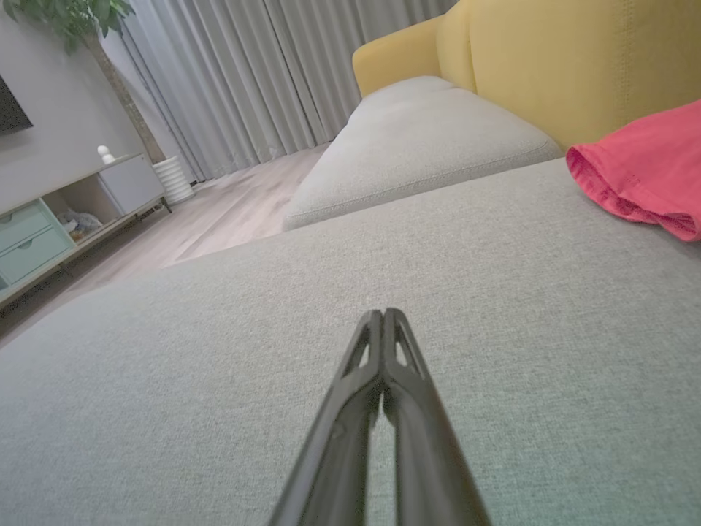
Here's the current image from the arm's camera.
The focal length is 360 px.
1. Where along the depth axis is the point at (102, 94), counting from the camera? Use m. Answer in JSON.
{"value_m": 3.14}
2. Where along the depth axis is the point at (333, 204), counting from the camera? Use m. Answer in JSON.
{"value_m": 0.69}
3. Where along the depth axis is the point at (187, 220), counting from the camera? Use m. Answer in JSON.
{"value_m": 2.64}
4. Where along the depth axis is the point at (152, 48), counting from the camera? Use m. Answer in JSON.
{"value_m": 3.57}
5. Where along the depth axis is the point at (188, 35), counting from the camera? Use m. Answer in JSON.
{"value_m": 3.49}
6. Where along the depth axis is the point at (547, 439), counting from the camera? Use m. Answer in JSON.
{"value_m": 0.15}
7. Compute the depth of the point at (85, 340) in camera coordinates. Use m. Answer in JSON.
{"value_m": 0.39}
